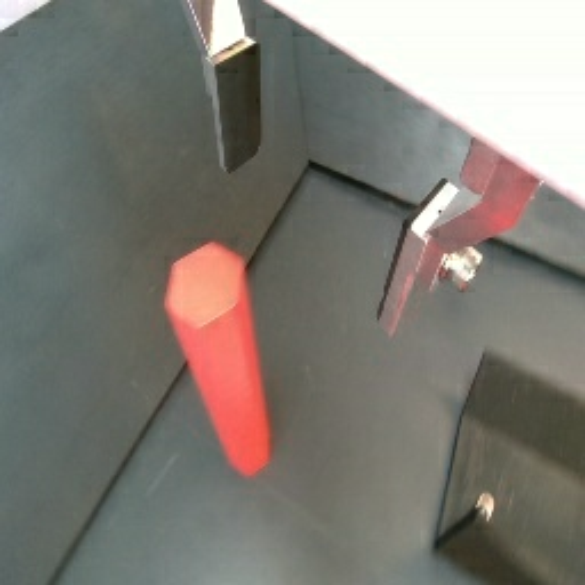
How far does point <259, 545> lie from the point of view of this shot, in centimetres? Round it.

24 cm

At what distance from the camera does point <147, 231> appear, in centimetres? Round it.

28 cm

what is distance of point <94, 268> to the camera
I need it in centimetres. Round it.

26 cm

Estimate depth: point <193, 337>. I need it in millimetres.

145 mm

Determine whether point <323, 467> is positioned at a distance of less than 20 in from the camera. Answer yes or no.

Yes

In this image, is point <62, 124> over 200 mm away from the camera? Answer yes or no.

Yes

